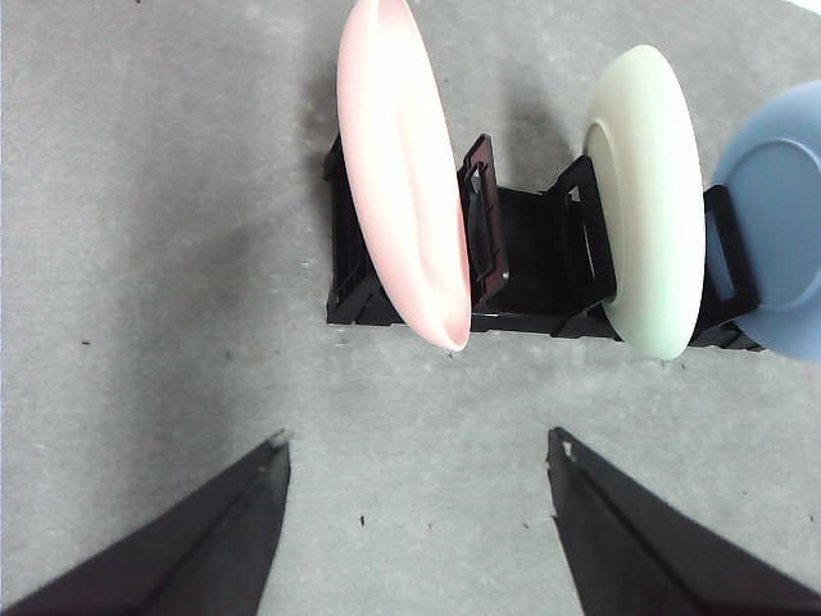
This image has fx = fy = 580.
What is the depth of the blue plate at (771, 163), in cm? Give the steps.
Real size ≈ 17.5 cm
Edges: (767, 104), (767, 347)
Size in pixels = 347 - 104 = 243 px
Distance = focal length · real size / size in pixels = 580 · 17.5 / 243 = 41.8 cm
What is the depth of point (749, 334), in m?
0.447
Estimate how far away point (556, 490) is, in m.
0.112
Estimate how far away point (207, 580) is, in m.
0.085
